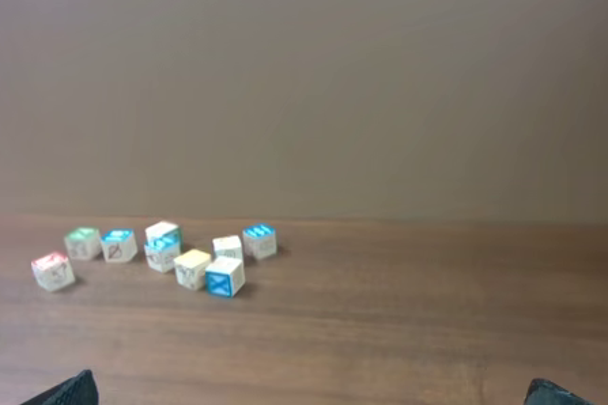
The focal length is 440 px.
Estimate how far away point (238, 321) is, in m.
0.426
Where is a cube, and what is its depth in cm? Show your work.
Position in the image: (225, 272)
Edge pixels: (225, 257), (225, 296)
Size in pixels = 296 − 257 = 39 px
Actual size ≈ 4.2 cm
Distance from the camera = focal length × actual size / size in pixels = 440 × 4.2 / 39 = 47.4 cm
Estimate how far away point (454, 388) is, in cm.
34.1
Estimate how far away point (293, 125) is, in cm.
58.9
